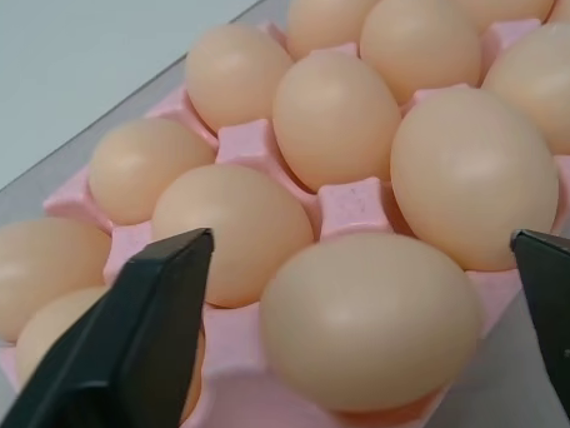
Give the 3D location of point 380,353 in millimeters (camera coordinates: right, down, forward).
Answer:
(19, 28, 96)

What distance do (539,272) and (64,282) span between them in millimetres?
118

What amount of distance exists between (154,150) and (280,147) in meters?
0.037

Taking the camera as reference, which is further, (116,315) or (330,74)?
(330,74)

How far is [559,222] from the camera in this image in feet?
0.400

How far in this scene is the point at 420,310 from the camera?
96 millimetres

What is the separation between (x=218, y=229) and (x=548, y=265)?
0.073 metres

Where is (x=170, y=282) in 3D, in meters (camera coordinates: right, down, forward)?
(-0.018, 0.011, 0.079)

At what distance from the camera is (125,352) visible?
6.4 cm

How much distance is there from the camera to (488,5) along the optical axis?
172mm

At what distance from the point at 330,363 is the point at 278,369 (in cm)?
1.4

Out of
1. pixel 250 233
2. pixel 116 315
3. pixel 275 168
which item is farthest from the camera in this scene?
pixel 275 168

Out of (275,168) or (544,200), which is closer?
(544,200)

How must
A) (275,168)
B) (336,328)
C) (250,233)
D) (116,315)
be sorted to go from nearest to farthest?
(116,315)
(336,328)
(250,233)
(275,168)

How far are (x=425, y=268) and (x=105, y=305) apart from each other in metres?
0.062

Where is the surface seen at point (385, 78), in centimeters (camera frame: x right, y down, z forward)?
(3.2, -4.3, 15.4)

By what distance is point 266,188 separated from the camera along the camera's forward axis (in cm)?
13.0

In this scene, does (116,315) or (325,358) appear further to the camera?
(325,358)

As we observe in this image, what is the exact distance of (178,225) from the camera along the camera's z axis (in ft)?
0.407

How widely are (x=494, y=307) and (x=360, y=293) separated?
35 mm

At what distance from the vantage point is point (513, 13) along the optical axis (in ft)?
0.554

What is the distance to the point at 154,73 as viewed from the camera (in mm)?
249

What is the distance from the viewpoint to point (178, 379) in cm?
7.9
